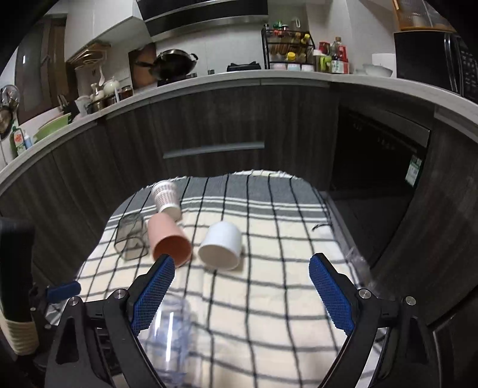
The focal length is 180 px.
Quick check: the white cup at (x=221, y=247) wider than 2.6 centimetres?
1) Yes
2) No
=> 1
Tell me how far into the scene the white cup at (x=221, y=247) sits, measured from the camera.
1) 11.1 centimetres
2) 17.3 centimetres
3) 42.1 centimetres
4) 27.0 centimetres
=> 4
